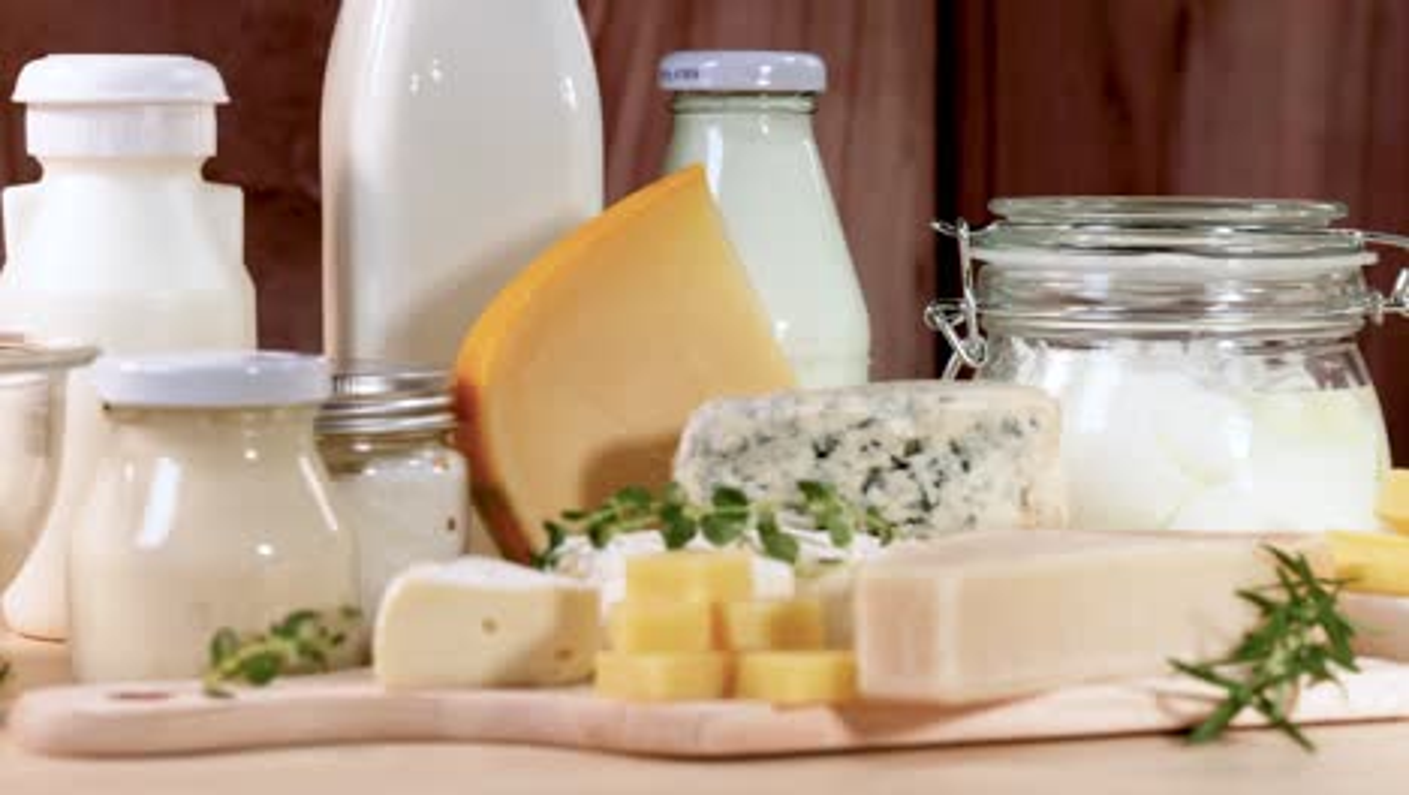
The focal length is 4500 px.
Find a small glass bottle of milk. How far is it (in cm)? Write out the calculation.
Position in the image: (775, 197)
Edge pixels: (718, 52), (847, 383)
Size in the image = √((847 - 718)² + (383 - 52)²) = 355 px
True size ≈ 10.0 cm
Distance = focal length × true size / size in the image = 4500 × 10.0 / 355 = 126.8 cm
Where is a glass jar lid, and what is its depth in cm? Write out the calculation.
Position in the image: (1169, 230)
Edge pixels: (976, 230), (1362, 233)
Size in the image = √((1362 - 976)² + (233 - 230)²) = 386 px
True size ≈ 10.2 cm
Distance = focal length × true size / size in the image = 4500 × 10.2 / 386 = 118.9 cm
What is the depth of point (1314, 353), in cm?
119.4
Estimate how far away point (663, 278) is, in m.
1.192
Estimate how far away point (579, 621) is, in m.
1.054
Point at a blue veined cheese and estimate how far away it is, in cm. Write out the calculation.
Position in the image: (889, 453)
Edge pixels: (681, 438), (1058, 462)
Size in the image = √((1058 - 681)² + (462 - 438)²) = 378 px
True size ≈ 9.4 cm
Distance = focal length × true size / size in the image = 4500 × 9.4 / 378 = 111.9 cm
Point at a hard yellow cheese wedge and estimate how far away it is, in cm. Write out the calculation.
Position in the image: (606, 359)
Edge pixels: (480, 513), (721, 221)
Size in the image = √((721 - 480)² + (513 - 221)²) = 379 px
True size ≈ 9.9 cm
Distance = focal length × true size / size in the image = 4500 × 9.9 / 379 = 117.5 cm
